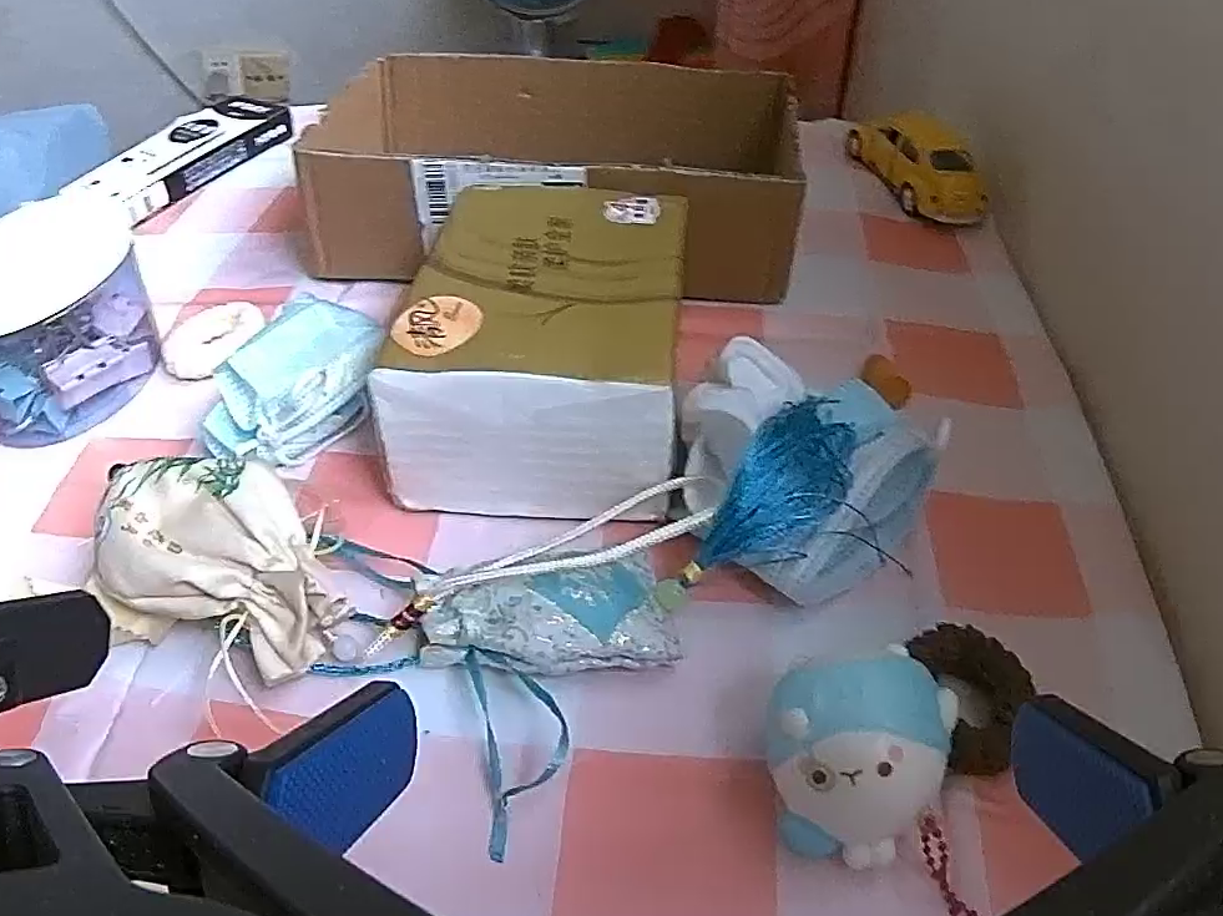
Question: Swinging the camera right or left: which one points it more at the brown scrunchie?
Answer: right

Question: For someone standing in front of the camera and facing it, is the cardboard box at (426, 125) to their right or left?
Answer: right

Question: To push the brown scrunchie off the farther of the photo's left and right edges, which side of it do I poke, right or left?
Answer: right

